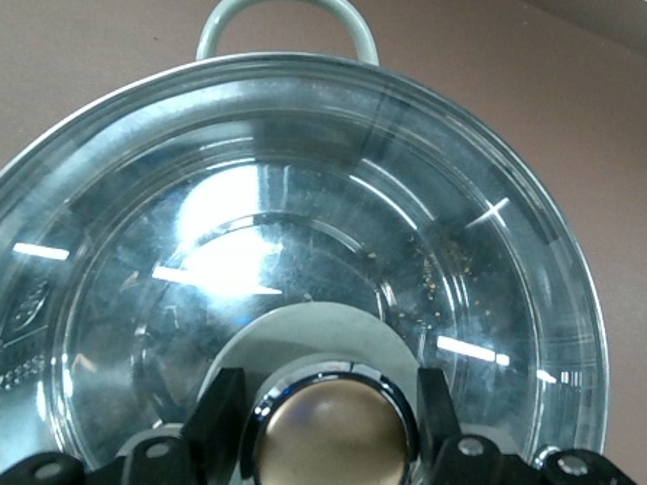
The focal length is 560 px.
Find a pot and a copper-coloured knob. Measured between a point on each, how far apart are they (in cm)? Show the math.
Pot: at (533, 265), depth ≈ 21.0 cm
Copper-coloured knob: at (329, 464), depth ≈ 13.5 cm
Offset across the image ≈ 8.1 cm
Depth offset = 21.0 − 13.5 = 7.5 cm
Total distance = √(offset across the image² + depth offset²) = √(8.1² + 7.5²) = 11.0 cm
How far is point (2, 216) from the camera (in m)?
0.17
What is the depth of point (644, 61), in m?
0.40
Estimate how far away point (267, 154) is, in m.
0.20
